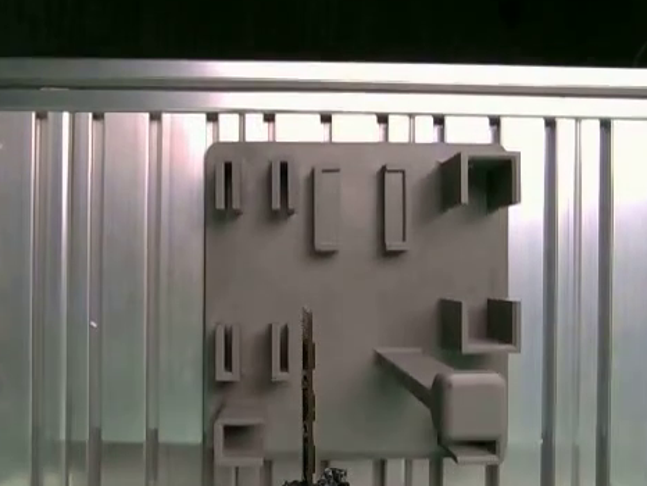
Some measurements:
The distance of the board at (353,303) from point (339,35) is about 971 mm.
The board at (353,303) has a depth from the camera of 378 mm.
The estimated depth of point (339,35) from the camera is 1218 mm.
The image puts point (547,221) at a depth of 403 mm.
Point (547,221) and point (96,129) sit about 323 mm from each other.
